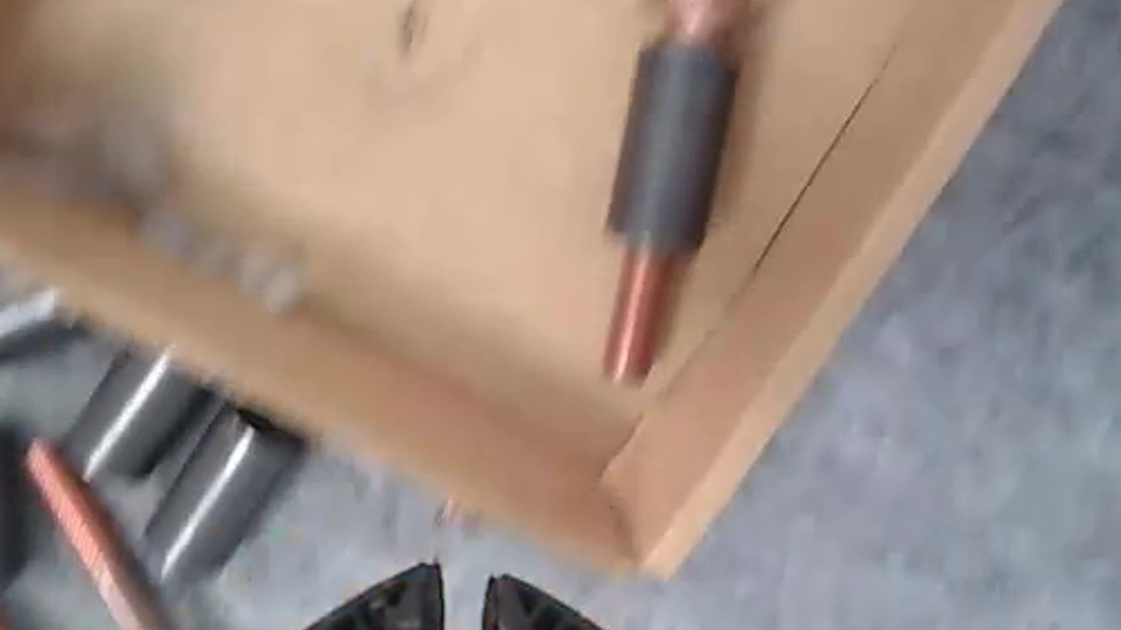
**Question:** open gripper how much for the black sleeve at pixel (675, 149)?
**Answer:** Approx. 0.018 m.

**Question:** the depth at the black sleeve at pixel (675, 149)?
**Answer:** Approx. 0.186 m.

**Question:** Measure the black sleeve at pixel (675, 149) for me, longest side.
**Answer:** Approx. 0.037 m.

